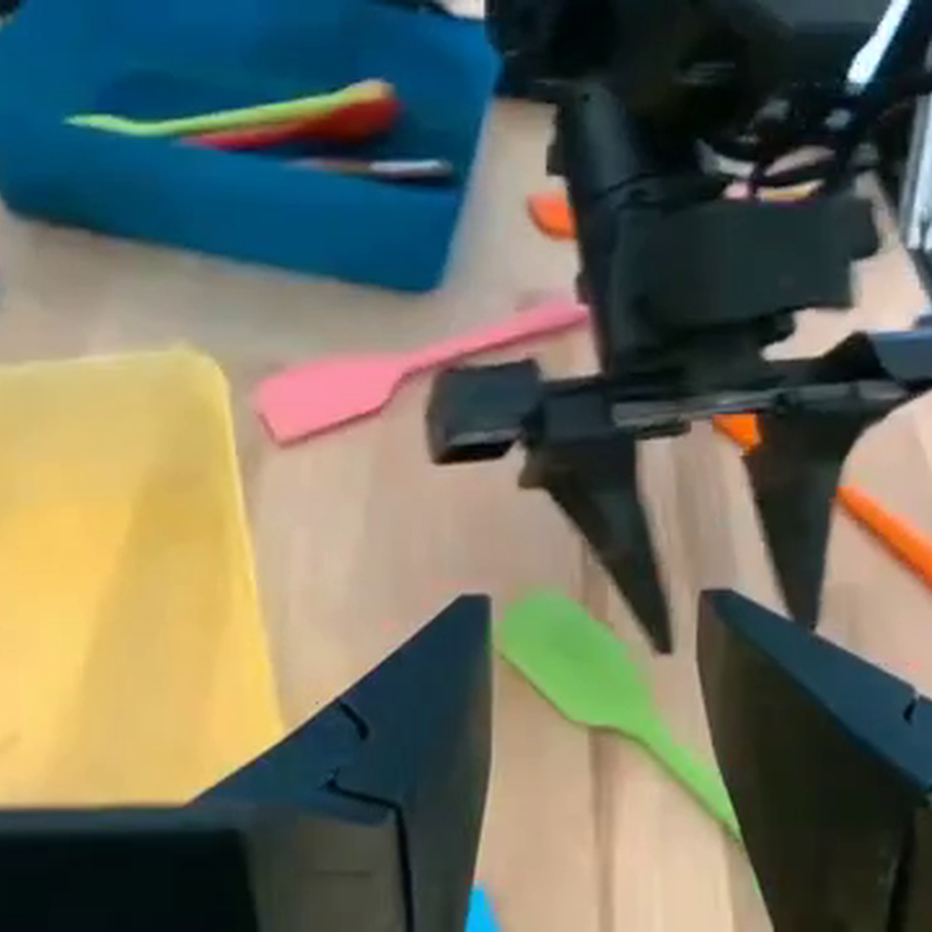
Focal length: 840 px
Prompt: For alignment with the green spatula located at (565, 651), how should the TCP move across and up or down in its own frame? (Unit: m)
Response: 0.010 m right and 0.124 m down.

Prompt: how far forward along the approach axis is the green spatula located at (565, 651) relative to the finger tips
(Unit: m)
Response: Around 0.193 m.

